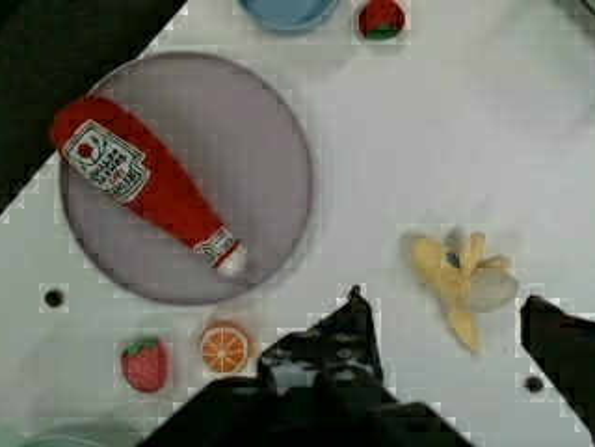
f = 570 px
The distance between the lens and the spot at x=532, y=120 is 58.2 cm.
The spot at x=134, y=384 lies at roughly 59.2 cm from the camera.
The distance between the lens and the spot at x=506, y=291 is 56.3 cm.
